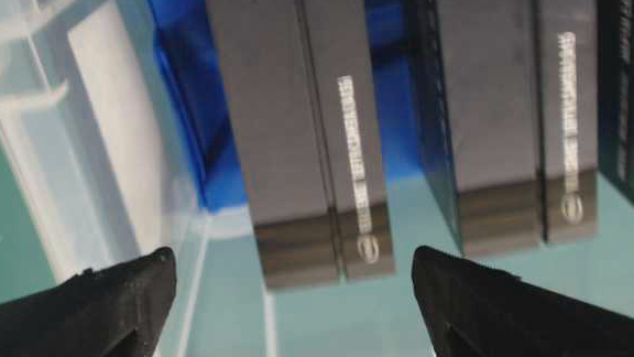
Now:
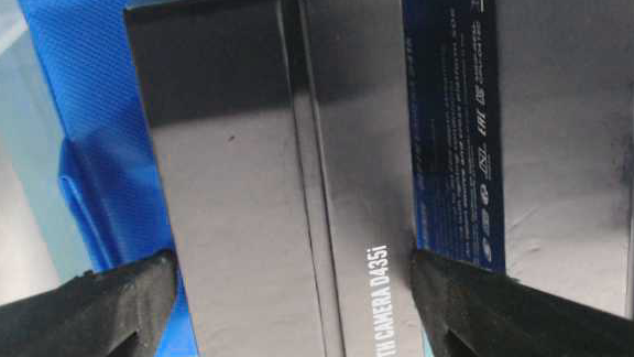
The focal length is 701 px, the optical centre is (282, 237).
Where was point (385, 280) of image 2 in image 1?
[352, 113]
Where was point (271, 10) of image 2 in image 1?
out of view
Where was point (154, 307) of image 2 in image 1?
on the gripper
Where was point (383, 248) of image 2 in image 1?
[350, 92]
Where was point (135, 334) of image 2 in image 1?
on the gripper
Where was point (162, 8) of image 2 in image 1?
out of view
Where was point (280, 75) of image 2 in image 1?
out of view
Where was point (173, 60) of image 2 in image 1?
out of view
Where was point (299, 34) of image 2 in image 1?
out of view
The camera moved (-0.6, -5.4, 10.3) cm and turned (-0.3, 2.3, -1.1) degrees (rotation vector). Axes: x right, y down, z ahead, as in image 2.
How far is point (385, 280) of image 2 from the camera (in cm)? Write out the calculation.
Match in image 1: (352, 113)
Lens distortion: small
Corrected for the turn = (352, 113) rotated by (0.3, -2.3, 1.1) degrees = (326, 111)
Shift in y = 111 - 280 = -169 px
Pixels from centre = 111 - 237 = -126 px
Depth = (focal length * move down - pixels from centre * move ahead) / shift = (701 * (-5.4) - (-126) * 10.3) / (-169) = (-3785.4 - (-1297.8)) / (-169) = -2487.6 / (-169) = 14.7 cm
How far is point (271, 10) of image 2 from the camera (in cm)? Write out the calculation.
Match in image 1: out of view, so can't triangulate
Estimated depth ≈ 11.9 cm
